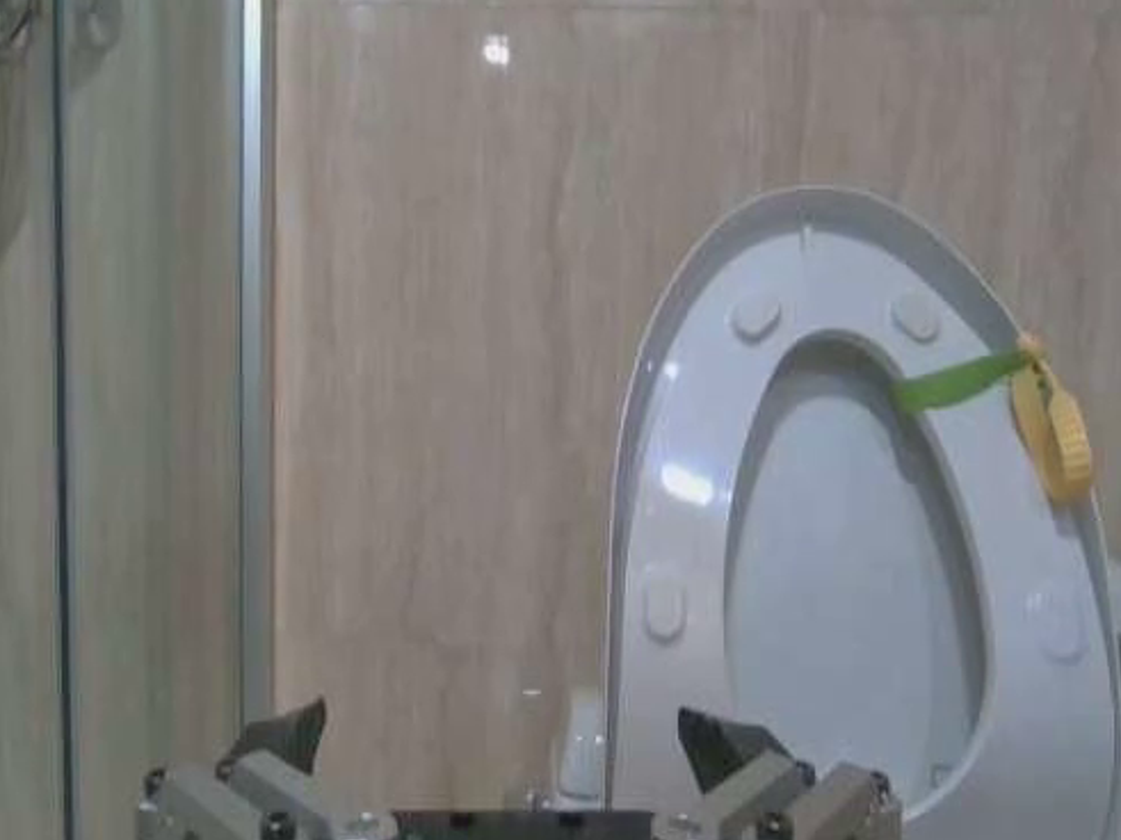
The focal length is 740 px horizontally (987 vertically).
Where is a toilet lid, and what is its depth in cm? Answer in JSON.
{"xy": [845, 574], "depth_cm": 64.7}
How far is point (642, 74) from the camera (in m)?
0.90
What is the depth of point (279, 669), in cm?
94.3
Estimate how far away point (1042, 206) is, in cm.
88.0
